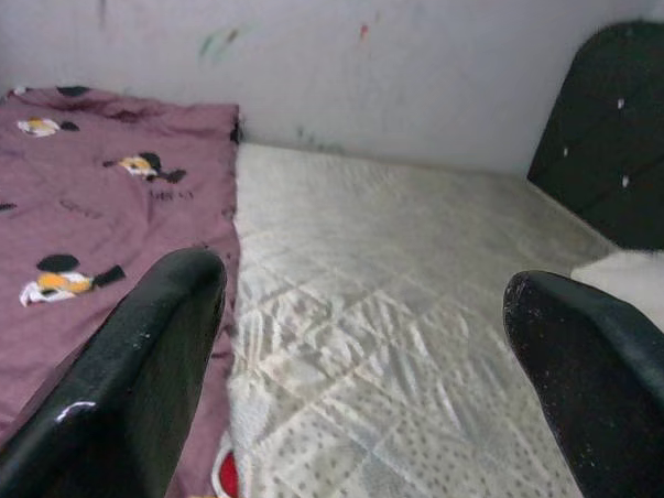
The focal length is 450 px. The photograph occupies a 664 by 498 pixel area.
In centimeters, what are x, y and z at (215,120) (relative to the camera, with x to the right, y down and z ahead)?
(-34.1, -37.4, 131.5)

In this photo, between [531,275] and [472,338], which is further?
[472,338]

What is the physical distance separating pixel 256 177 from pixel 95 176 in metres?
0.39

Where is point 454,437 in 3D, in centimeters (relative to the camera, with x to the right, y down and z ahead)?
(15.6, 24.1, 56.6)

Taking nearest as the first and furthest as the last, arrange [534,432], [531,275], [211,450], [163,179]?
[531,275] → [211,450] → [534,432] → [163,179]

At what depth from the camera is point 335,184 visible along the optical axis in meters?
1.27

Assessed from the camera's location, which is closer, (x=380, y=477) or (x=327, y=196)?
(x=380, y=477)

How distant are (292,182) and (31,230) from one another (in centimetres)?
62.3

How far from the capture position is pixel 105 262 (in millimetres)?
735

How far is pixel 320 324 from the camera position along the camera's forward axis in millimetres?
716

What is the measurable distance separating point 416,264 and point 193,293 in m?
0.89

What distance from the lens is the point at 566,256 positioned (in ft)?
3.73

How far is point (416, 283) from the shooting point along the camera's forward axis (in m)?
0.88

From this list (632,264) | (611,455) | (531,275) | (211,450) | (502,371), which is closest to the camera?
(611,455)

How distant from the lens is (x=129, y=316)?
69mm

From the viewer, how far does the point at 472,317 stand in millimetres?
809

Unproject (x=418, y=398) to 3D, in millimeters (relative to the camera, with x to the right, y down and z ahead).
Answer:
(120, 206, 615)

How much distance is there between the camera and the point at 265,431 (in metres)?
0.53

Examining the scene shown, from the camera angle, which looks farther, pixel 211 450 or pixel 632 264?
pixel 632 264

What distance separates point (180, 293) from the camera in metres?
0.08

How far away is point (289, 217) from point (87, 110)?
720 millimetres

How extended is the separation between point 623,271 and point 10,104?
1.56 metres

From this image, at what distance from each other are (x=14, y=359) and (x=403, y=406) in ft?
1.57
